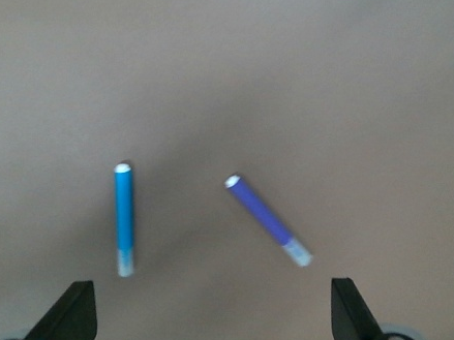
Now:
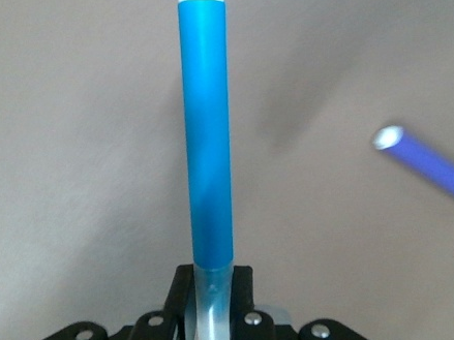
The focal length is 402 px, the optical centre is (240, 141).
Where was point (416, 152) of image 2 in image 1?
[246, 194]
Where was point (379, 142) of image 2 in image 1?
[227, 182]
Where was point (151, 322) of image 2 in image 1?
on the gripper
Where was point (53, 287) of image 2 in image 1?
[12, 213]
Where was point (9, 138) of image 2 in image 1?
[15, 119]
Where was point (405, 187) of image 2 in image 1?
[238, 213]
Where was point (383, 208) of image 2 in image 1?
[223, 221]
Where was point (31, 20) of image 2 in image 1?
[49, 59]
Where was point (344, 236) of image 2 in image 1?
[197, 232]
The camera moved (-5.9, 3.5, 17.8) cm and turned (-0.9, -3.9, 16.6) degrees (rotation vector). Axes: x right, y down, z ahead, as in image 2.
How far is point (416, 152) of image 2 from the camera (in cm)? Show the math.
In image 1: (246, 194)
Lens distortion: small
With the camera's turn undone = (246, 194) rotated by (0.9, 3.9, -16.6) degrees = (287, 180)
Disparity in x = 287 - 416 = -129 px
Pixels from centre = 287 - 240 = 47 px
Depth = (focal length * move right - pixels from centre * move ahead) / disparity = (402 * (-5.9) - 47 * 17.8) / (-129) = (-2371.8 - 836.6) / (-129) = -3208.4 / (-129) = 24.9 cm
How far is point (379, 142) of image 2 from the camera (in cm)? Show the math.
In image 1: (227, 182)
Lens distortion: small
With the camera's turn undone = (227, 182) rotated by (0.9, 3.9, -16.6) degrees = (265, 174)
Disparity in x = 265 - 379 = -114 px
Pixels from centre = 265 - 240 = 25 px
Depth = (focal length * move right - pixels from centre * move ahead) / disparity = (402 * (-5.9) - 25 * 17.8) / (-114) = (-2371.8 - 445) / (-114) = -2816.8 / (-114) = 24.7 cm
